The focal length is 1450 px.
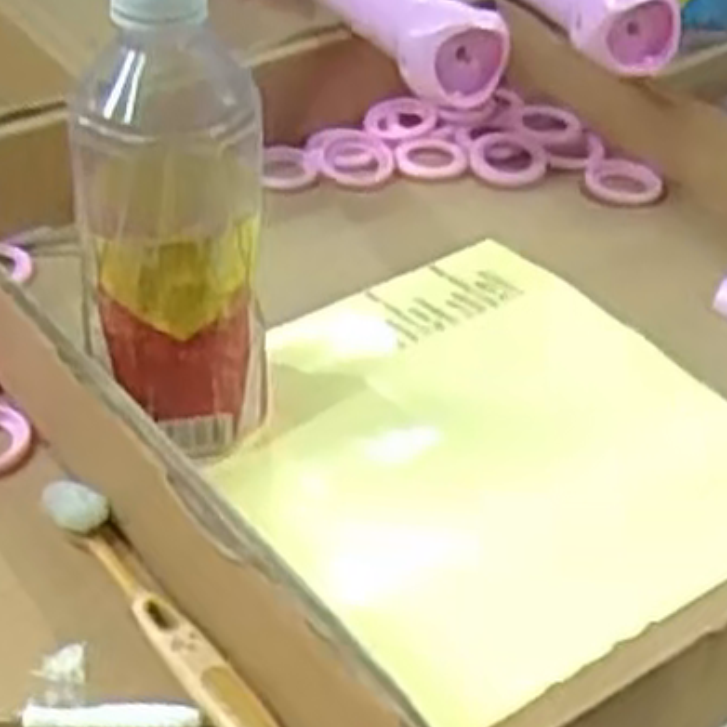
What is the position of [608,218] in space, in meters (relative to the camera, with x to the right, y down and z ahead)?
(0.116, -0.070, 0.697)

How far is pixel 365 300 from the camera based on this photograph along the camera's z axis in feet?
2.01

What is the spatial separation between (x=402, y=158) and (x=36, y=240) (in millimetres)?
186

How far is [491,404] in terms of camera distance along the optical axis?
0.57 meters

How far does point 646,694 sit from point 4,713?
0.622ft

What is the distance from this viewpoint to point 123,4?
1.450 feet

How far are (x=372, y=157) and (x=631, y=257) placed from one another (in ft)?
0.45

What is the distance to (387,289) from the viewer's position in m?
0.61

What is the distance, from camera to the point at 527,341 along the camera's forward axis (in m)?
0.59

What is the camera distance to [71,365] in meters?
0.50

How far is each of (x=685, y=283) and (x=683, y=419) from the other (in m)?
0.10

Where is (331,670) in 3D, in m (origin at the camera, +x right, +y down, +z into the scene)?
(-0.009, 0.084, 0.409)

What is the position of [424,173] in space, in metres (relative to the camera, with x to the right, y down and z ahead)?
(0.030, -0.093, 0.712)

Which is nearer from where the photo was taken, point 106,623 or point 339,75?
point 106,623

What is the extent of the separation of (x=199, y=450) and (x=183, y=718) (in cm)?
11.7

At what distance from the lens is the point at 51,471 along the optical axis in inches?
20.60

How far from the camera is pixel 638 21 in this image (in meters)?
0.67

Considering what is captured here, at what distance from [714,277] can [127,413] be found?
11.78 inches

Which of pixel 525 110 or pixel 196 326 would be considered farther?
pixel 525 110

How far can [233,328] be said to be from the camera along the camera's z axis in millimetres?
501
